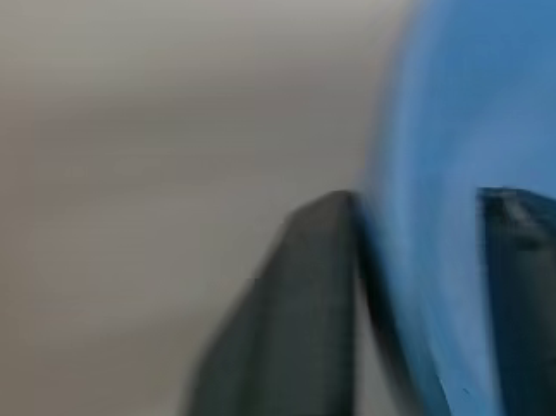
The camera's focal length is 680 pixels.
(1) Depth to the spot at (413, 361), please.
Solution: Estimated at 0.078m.
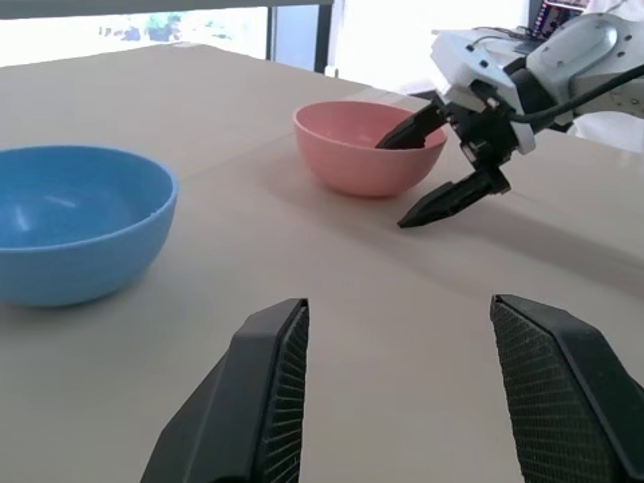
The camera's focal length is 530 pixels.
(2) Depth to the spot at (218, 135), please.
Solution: Estimated at 0.561m.
